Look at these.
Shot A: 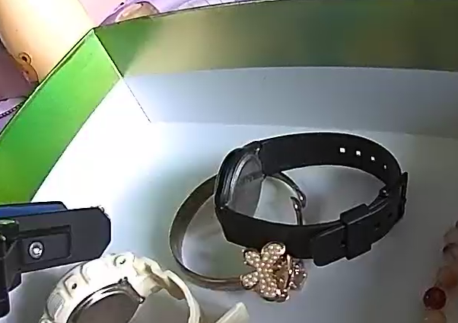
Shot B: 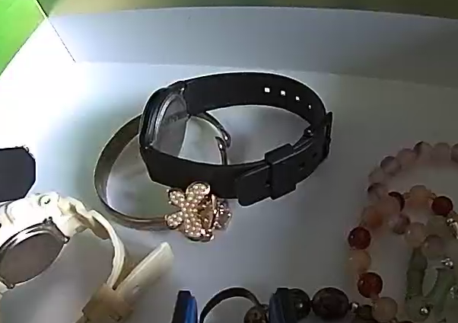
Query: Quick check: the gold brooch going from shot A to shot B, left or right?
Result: left
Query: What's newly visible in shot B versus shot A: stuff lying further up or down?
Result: down
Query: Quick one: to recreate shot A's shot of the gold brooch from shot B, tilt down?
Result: no
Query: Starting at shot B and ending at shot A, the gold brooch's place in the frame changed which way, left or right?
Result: right
